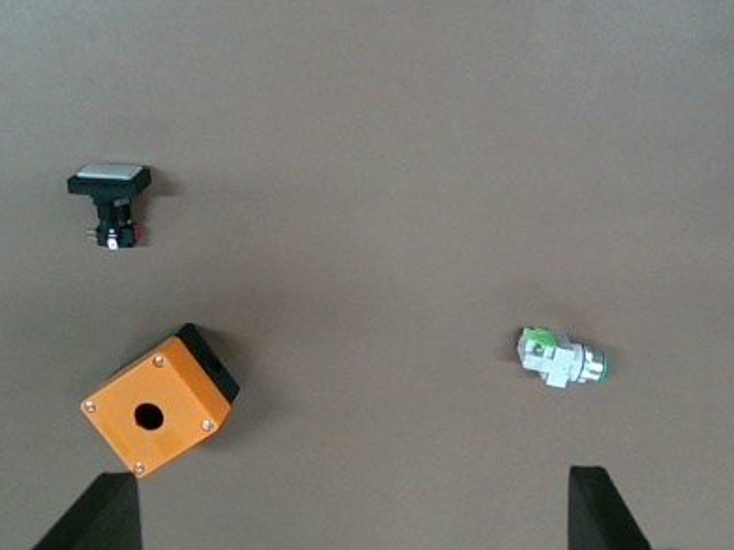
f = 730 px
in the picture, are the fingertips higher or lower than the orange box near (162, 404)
lower
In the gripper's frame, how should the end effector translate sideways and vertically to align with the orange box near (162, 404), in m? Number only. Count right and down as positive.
(-0.163, 0.107)
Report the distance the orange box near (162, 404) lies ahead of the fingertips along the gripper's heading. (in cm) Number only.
34.5
